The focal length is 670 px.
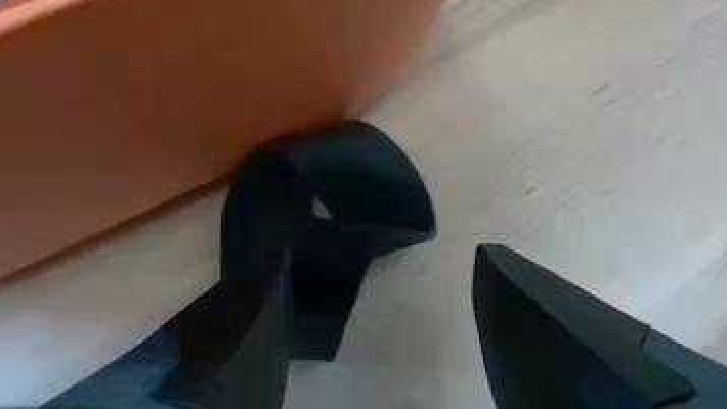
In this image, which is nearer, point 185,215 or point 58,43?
point 58,43

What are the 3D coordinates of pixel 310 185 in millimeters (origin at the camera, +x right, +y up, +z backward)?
(-9, 3, -110)

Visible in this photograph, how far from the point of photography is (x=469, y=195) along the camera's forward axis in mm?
136

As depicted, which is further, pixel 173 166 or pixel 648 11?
pixel 648 11

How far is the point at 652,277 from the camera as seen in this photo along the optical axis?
132 mm

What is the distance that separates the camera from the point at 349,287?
11.5 centimetres

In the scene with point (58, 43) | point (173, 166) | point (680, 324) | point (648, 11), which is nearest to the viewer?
point (58, 43)

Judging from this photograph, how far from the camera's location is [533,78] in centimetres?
14.6

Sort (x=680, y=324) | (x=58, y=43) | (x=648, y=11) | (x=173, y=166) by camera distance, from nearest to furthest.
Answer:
(x=58, y=43)
(x=173, y=166)
(x=680, y=324)
(x=648, y=11)

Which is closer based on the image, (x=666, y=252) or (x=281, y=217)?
(x=281, y=217)

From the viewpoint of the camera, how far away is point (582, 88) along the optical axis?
0.478 ft

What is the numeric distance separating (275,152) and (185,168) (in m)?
0.02

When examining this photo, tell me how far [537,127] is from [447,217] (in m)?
0.03

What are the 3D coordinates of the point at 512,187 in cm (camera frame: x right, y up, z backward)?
(3.0, 0.4, -13.7)

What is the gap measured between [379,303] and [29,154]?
6.9 centimetres

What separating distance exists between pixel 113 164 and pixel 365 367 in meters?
0.06

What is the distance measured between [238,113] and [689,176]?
0.10 metres

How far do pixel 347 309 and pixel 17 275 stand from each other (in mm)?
64

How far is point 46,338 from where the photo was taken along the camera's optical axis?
4.78 inches

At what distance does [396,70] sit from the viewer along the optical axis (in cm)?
13.1

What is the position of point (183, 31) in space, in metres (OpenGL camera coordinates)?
(-0.020, 0.019, -0.072)

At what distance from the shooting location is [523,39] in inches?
5.87

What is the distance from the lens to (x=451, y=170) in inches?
5.40
